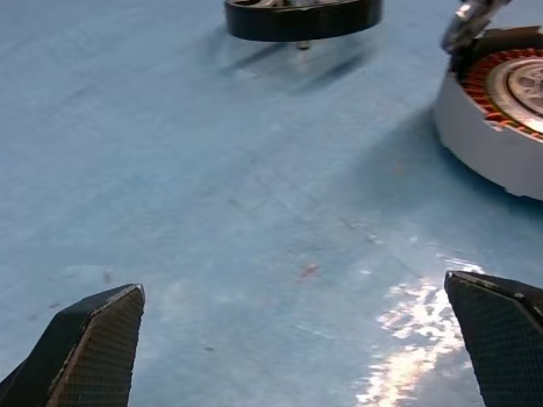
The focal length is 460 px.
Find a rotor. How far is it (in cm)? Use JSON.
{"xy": [305, 7], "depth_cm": 21.6}
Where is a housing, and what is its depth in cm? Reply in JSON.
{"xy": [542, 106], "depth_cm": 17.7}
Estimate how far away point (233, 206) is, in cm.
18.6
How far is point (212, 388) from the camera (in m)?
0.14
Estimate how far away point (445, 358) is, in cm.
14.5
